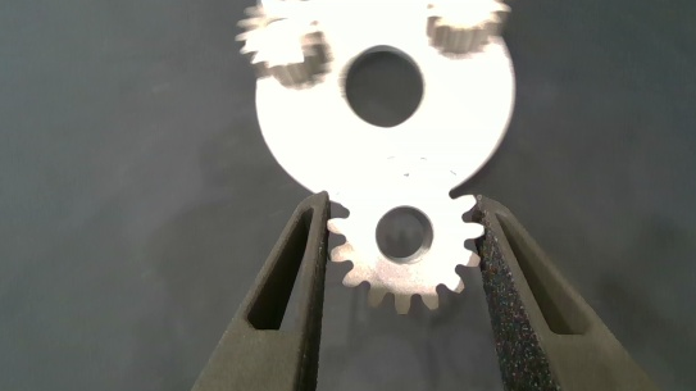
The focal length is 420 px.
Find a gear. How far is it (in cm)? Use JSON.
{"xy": [467, 17], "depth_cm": 20.7}
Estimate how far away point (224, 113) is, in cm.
24.8
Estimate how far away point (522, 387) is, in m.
0.08
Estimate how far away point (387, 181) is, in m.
0.11
